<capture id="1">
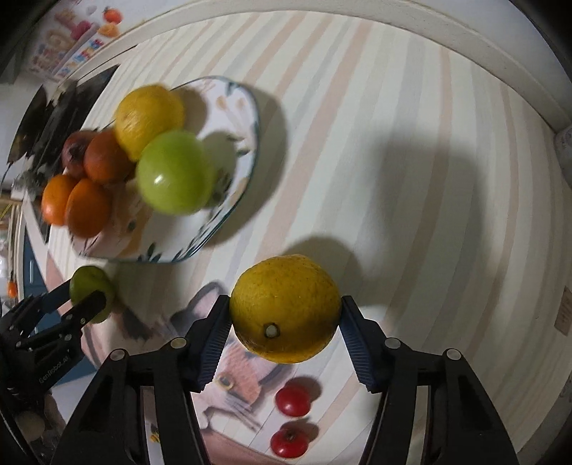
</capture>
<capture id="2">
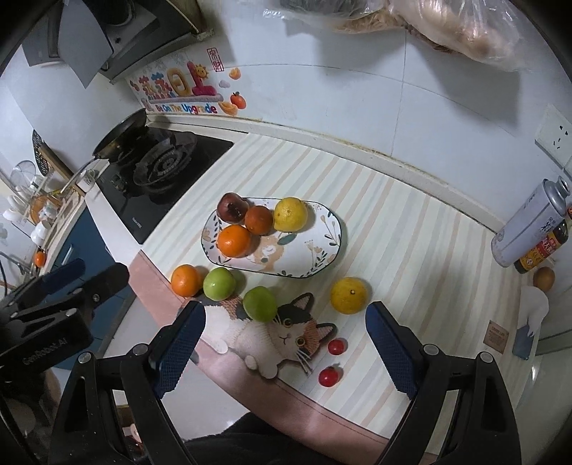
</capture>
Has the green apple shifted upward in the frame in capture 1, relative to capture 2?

yes

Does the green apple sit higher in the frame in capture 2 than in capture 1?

no

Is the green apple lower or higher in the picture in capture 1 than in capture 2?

higher

